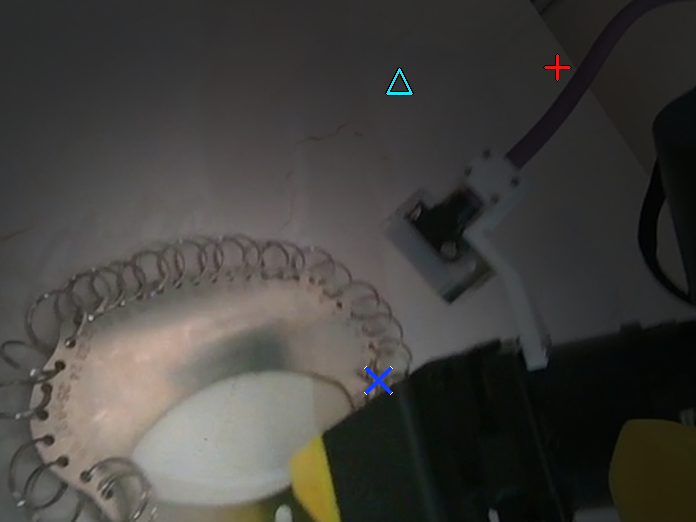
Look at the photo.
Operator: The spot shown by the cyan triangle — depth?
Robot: 478 millimeters
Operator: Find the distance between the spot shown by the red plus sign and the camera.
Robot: 686 millimeters
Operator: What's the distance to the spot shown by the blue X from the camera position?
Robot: 321 millimeters
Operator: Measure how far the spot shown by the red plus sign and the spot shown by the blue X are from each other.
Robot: 502 millimeters
